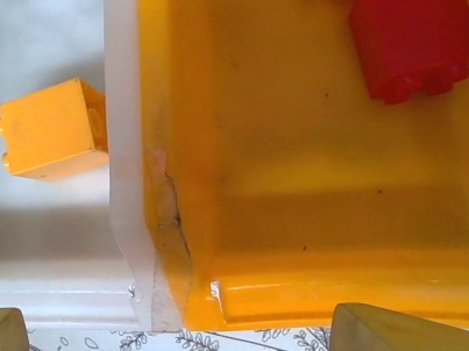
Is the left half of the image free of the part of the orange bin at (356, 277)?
yes
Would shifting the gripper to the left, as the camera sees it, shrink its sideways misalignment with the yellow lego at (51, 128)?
yes
